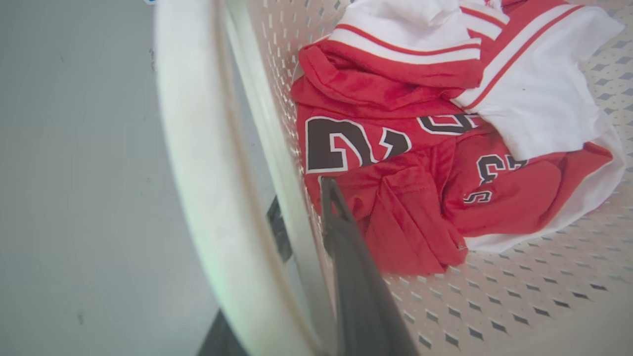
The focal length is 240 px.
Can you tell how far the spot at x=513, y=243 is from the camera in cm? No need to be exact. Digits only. 19
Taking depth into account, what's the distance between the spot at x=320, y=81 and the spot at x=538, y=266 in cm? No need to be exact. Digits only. 22
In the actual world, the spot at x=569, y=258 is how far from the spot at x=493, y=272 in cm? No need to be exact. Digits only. 6
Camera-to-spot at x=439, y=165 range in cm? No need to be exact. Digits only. 20
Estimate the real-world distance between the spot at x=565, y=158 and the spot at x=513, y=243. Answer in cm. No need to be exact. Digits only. 8
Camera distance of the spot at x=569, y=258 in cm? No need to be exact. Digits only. 17
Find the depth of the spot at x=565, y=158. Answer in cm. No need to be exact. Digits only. 19
